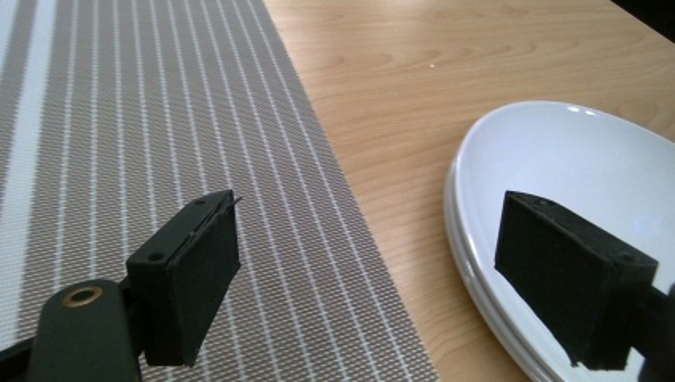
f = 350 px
**Question:** What's the z-distance of the point at (x=309, y=343) from the camera? Roughly is fine. Don't use digits.
**Answer:** Fourteen centimetres.

**Question:** What's the distance to the point at (x=631, y=215) from the camera position? Roughly is fine. Don't use digits.
**Answer:** Twenty-two centimetres.

**Question:** Need depth of the point at (x=81, y=66) from the camera. Roughly is fine. Don't use digits.
**Answer:** Twenty-one centimetres.

